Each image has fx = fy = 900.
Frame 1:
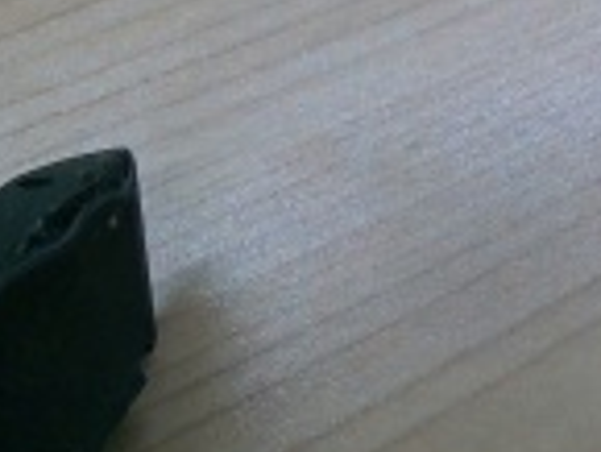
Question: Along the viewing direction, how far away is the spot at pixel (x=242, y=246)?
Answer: approx. 10.8 centimeters

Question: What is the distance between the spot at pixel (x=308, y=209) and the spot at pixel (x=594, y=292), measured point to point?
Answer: approx. 3.5 centimeters

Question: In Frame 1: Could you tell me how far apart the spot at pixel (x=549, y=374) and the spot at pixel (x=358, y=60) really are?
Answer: approx. 4.6 centimeters

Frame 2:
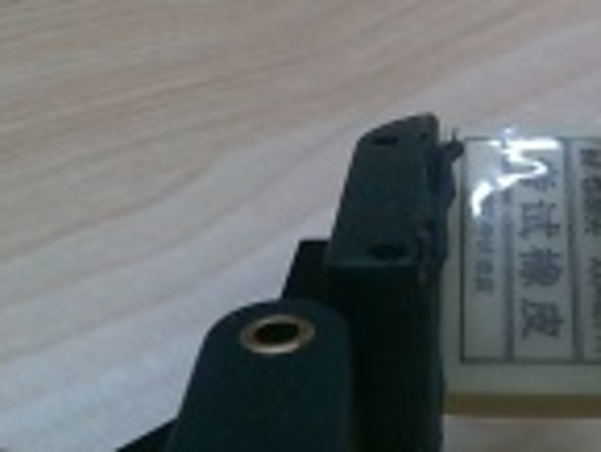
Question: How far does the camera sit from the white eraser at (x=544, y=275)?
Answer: approx. 9.2 centimeters

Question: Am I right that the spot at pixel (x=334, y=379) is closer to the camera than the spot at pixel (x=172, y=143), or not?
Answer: yes

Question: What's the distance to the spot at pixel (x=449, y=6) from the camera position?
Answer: approx. 17.6 centimeters

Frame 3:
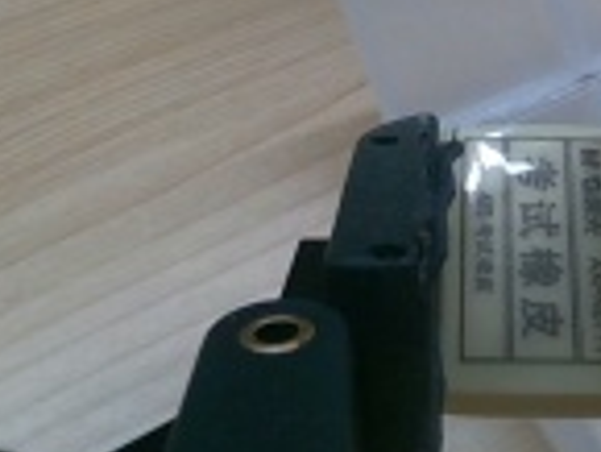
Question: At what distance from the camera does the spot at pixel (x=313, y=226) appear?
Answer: approx. 18.3 centimeters

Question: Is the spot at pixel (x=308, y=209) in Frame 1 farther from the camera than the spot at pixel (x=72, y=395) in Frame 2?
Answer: no

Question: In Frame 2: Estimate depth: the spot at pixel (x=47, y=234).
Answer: approx. 16.4 centimeters

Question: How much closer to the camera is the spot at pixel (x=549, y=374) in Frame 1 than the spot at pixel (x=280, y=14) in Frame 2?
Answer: 8.4 centimeters

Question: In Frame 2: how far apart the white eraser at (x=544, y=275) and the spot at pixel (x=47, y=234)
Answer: approx. 9.9 centimeters

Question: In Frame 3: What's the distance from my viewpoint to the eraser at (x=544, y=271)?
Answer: approx. 9.2 centimeters

